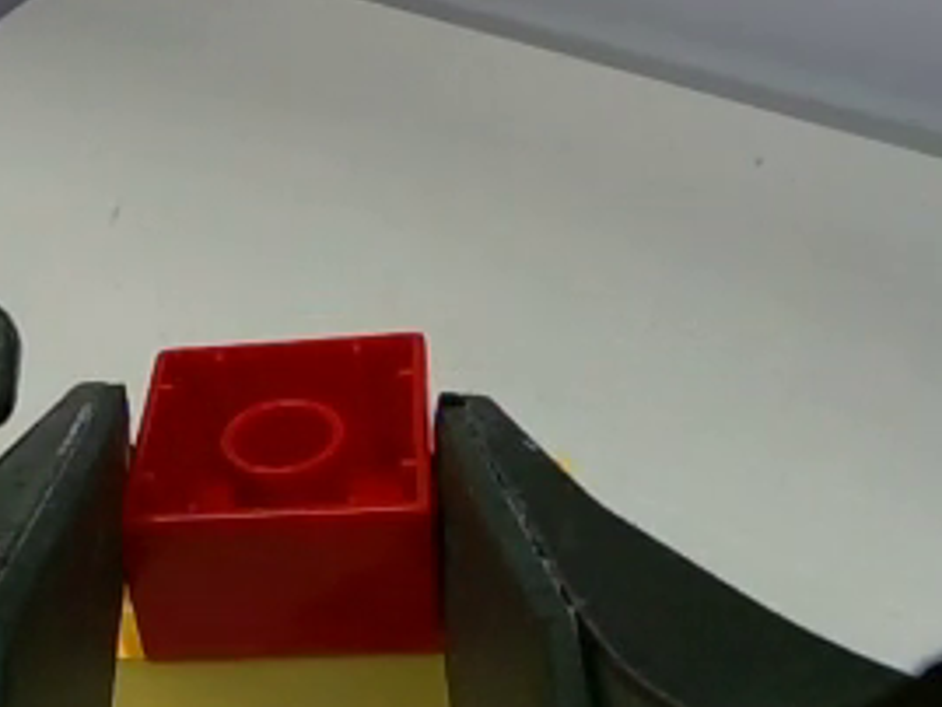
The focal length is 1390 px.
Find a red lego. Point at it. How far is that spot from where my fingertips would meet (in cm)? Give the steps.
Where the fingertips would meet: at (279, 422), depth ≈ 14.9 cm
Red lego: at (278, 488), depth ≈ 13.8 cm
Forward = object depth − fingertip depth = 13.8 − 14.9 = -1.1 cm
Right of the fingertips ≈ 0.0 cm
Down from the fingertips ≈ 0.5 cm
Straight-line distance = √(forward² + right² + down²) = √((-1.1)² + 0.0² + 0.5²) = 1.2 cm
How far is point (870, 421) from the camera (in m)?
0.47
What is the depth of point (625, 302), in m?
0.53
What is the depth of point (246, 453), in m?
0.14
